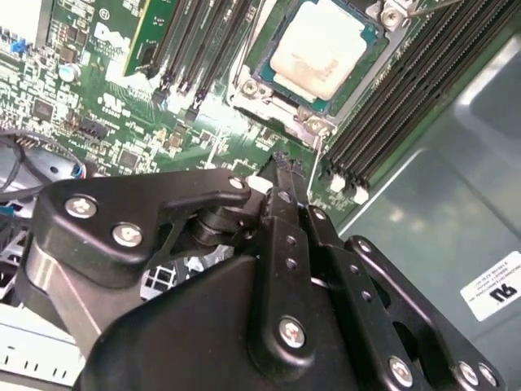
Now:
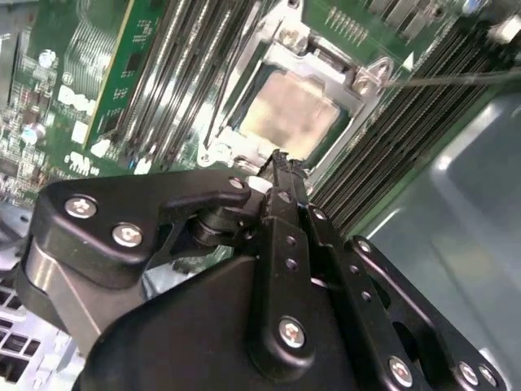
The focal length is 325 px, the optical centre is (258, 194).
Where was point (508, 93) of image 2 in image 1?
out of view
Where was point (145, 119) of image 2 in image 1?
[178, 54]
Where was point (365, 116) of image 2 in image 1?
[391, 50]
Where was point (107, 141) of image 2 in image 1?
[143, 75]
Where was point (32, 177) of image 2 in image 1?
[66, 119]
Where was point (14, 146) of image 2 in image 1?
[50, 86]
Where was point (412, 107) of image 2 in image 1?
[437, 41]
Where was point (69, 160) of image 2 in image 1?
[102, 102]
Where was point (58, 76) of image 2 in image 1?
[95, 12]
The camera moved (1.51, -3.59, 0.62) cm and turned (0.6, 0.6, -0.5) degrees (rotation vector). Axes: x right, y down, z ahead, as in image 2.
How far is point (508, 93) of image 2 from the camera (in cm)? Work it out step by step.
Same point in image 1: out of view, so can't triangulate
Depth by eye ≈ 16.9 cm
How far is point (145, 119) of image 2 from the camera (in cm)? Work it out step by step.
Same point in image 1: (178, 54)
Lens distortion: small
With the camera's turn undone = (178, 54) rotated by (-0.6, -0.6, 0.5) degrees = (176, 57)
Parallax in y = 57 - 119 = -62 px
Pixels from centre = 57 - 194 = -137 px
Depth = (focal length · move down - pixels from centre · move ahead) / parallax = (325 · (-3.59) - (-137) · 0.62) / (-62) = (-1166.75 - (-84.94)) / (-62) = -1081.81 / (-62) = 17.4 cm
